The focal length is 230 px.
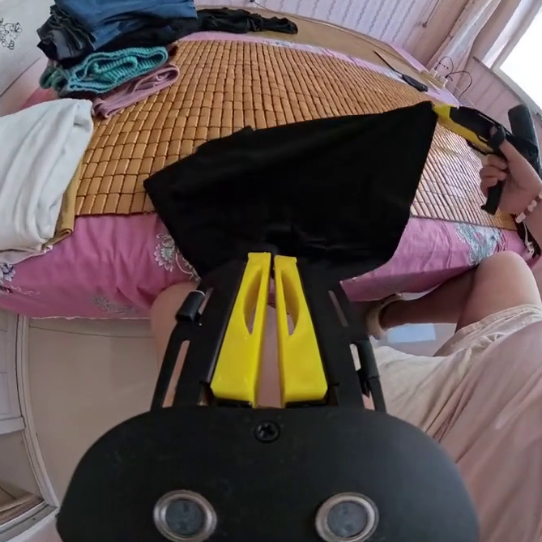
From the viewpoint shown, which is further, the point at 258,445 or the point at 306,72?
the point at 306,72

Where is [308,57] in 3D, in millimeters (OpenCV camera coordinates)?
(157, -913, 700)

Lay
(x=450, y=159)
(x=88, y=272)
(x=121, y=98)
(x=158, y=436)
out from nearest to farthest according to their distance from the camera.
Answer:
(x=158, y=436) → (x=88, y=272) → (x=121, y=98) → (x=450, y=159)

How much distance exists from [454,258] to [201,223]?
0.612 m

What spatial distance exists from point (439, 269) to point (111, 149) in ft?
2.691

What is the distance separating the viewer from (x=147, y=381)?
730 millimetres

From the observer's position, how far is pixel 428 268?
18.46 inches

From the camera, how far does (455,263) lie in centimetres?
48.9

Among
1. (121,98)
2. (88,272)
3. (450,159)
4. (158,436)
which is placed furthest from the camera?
(450,159)

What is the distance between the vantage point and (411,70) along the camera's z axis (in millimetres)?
1017

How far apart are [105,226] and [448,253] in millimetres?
753

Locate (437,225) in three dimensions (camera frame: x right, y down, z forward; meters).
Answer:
(0.419, -0.107, 0.476)

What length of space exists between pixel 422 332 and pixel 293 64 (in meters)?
1.363

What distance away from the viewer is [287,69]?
61.4cm

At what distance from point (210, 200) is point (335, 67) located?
2.982ft

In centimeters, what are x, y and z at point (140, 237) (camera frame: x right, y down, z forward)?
(-21.6, -5.2, 33.9)

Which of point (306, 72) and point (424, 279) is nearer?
point (424, 279)

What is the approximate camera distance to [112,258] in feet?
1.059

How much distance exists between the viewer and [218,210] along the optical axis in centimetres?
34.1

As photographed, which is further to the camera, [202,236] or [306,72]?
[306,72]

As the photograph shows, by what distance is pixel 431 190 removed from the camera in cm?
51.1

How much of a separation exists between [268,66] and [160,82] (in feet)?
1.281

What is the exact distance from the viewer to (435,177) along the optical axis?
1.763ft
